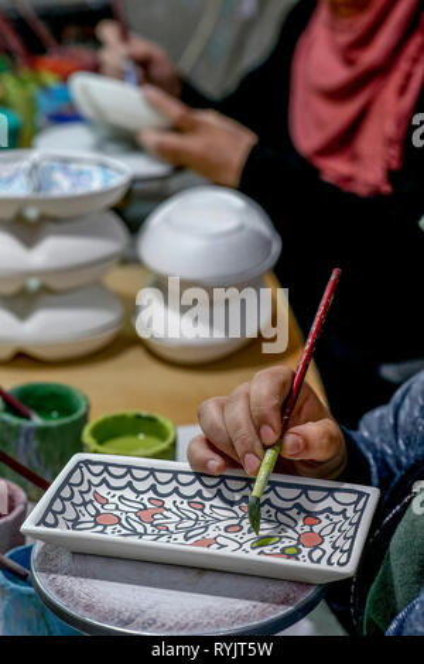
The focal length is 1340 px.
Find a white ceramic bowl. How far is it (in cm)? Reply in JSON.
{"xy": [209, 238], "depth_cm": 123.3}
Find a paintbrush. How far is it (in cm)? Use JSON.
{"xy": [291, 401], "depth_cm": 88.5}
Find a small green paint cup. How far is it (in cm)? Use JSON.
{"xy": [132, 435], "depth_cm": 104.2}
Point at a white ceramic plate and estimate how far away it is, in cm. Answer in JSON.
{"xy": [205, 519], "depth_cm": 87.8}
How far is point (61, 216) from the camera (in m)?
1.24
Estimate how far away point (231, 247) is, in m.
1.24
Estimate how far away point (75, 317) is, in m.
1.26
